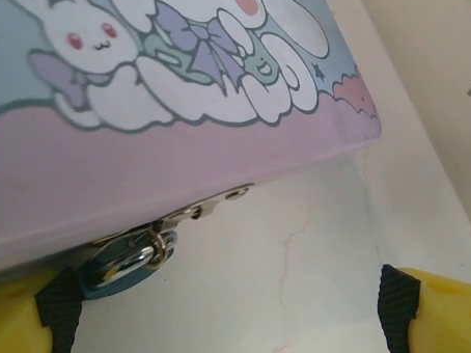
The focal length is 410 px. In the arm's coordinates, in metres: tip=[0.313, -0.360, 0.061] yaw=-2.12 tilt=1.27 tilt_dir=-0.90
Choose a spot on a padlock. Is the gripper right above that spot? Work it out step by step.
Padlock: pixel (130, 255)
Going straight down, the gripper lands at: (114, 324)
Error right in the image ~ -0.016 m (measured in the arm's xy plane; from this camera angle, the point appears right of the landing spot)
Error up in the image ~ 0.008 m
Image right, in the arm's axes = (cos(yaw), sin(yaw)) = (cos(-2.12), sin(-2.12)) = (-0.522, -0.853)
Image up, in the arm's axes = (-sin(yaw), cos(yaw)) = (0.853, -0.522)
Move = error right * image right + error up * image up = -0.016 * (-0.522, -0.853) + 0.008 * (0.853, -0.522) = (0.015, 0.009) m
New position = tip + move = (0.313, -0.360) + (0.015, 0.009) = (0.328, -0.351) m
Distance to move = sqrt(0.015**2 + 0.009**2) = 0.017 m
Lined up (within 0.02 m)? 0.017 < 0.02, so yes
